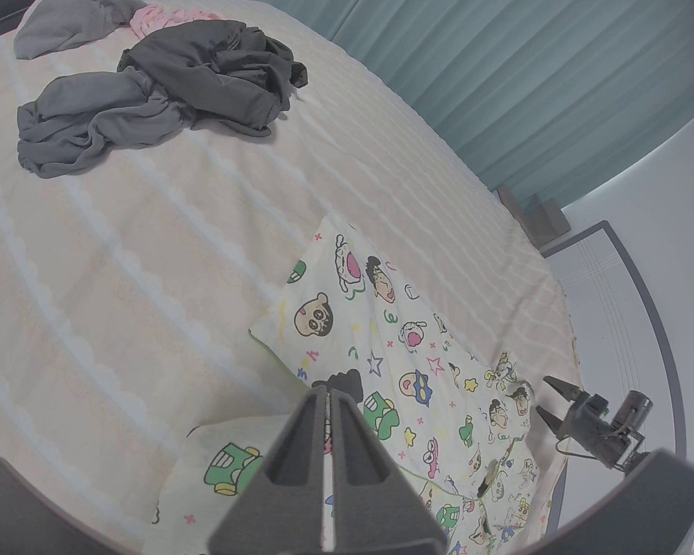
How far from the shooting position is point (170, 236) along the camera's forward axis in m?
0.186

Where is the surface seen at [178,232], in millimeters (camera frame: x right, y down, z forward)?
(-158, -41, 192)

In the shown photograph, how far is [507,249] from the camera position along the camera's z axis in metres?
0.752

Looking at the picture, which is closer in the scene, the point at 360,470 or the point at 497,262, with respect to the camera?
the point at 360,470

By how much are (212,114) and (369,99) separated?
60.0 cm

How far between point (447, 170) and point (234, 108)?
28.65 inches

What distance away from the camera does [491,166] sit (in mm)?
1272

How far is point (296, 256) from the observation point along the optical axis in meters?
0.258

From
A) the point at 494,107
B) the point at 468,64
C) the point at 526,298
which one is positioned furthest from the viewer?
the point at 494,107

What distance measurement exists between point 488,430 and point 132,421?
449 mm

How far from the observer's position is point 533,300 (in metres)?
0.618

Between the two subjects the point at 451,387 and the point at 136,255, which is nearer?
the point at 136,255

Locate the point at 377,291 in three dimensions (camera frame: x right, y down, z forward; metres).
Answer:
(0.038, 0.017, 0.297)

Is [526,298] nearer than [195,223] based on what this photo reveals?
No

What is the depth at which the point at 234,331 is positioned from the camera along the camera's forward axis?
192mm

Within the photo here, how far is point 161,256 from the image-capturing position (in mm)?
176

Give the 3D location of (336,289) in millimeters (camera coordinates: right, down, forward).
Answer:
(-12, 13, 253)

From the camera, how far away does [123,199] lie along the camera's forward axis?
166 mm

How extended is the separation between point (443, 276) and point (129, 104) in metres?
0.518

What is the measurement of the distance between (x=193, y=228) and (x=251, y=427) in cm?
18.4

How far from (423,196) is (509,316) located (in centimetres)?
36.7

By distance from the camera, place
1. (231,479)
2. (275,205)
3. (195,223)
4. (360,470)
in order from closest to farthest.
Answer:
(360,470) < (231,479) < (195,223) < (275,205)

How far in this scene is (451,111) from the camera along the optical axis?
3.647ft
